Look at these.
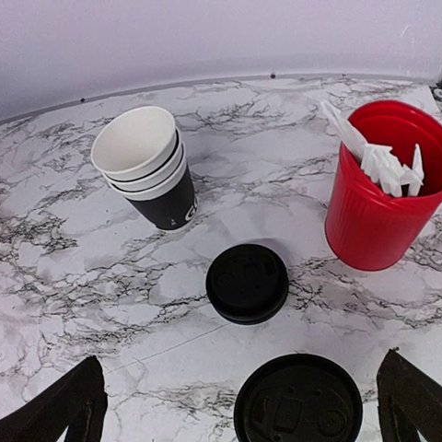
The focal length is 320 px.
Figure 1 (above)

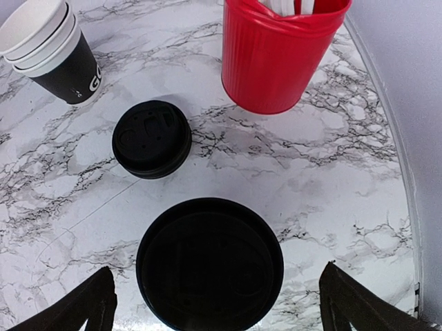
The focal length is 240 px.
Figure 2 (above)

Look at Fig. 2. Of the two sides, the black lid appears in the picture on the left.
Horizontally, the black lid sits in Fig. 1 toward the right.
